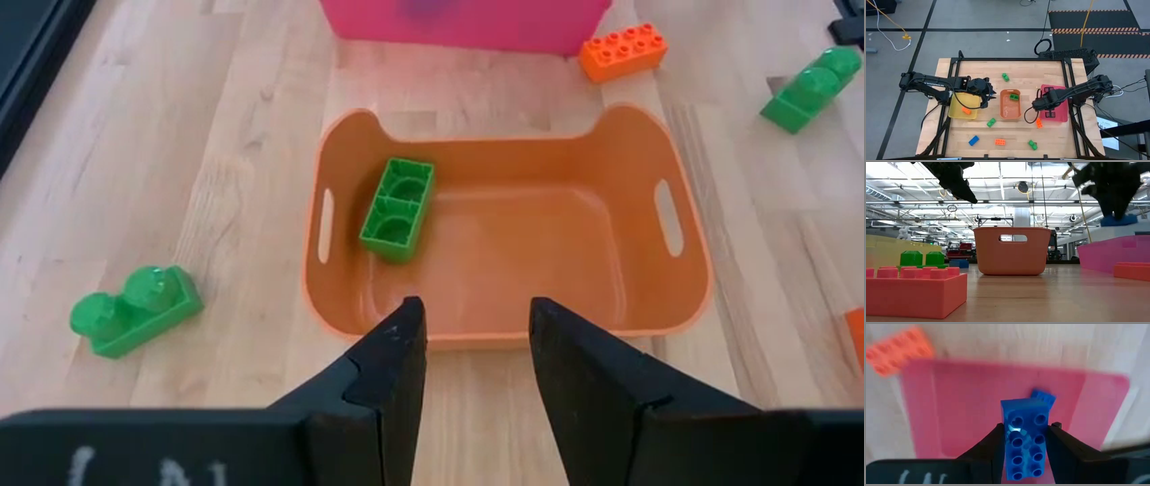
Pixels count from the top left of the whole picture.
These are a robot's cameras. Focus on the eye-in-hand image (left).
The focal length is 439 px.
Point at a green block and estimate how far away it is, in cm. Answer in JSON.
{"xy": [399, 210], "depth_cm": 28.0}
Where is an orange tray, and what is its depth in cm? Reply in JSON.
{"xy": [500, 232], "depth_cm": 30.9}
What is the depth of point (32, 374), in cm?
27.6
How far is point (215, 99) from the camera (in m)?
0.374
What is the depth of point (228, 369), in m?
0.275
